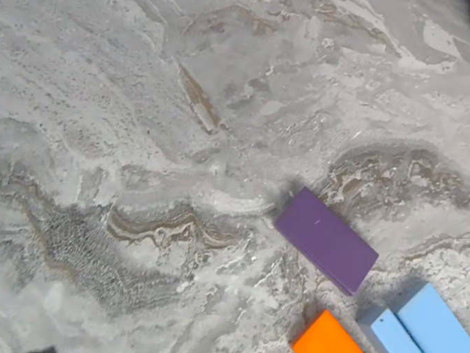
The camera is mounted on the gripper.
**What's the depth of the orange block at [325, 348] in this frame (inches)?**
About 10.3in.

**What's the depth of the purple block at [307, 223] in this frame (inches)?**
About 11.1in.

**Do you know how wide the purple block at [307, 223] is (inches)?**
About 1.1in.

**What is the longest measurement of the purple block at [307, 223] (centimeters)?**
About 6.0cm.

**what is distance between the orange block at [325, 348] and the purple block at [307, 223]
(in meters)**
About 0.066m.

